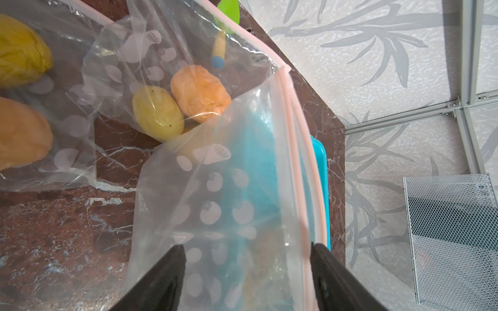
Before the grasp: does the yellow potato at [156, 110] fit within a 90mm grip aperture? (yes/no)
Yes
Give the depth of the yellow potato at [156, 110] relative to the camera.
203mm
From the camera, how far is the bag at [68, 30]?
217mm
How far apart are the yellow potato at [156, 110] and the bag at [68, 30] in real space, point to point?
154mm
